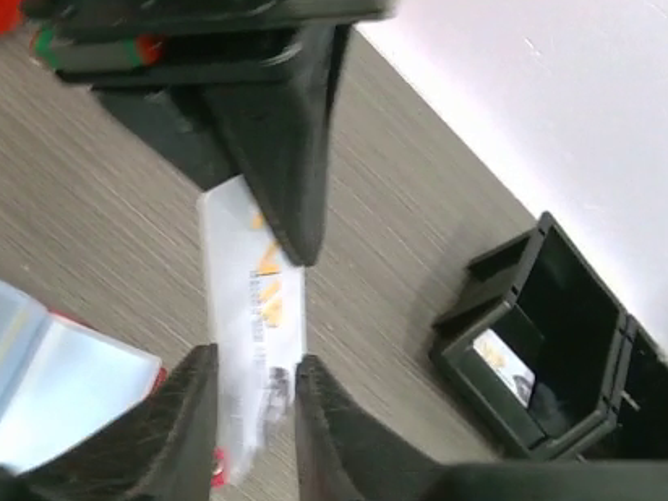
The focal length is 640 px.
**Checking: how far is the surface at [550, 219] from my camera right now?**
559 millimetres

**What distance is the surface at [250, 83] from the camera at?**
126 millimetres

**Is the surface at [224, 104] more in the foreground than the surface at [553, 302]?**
Yep

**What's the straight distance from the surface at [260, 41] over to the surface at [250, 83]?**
8 millimetres

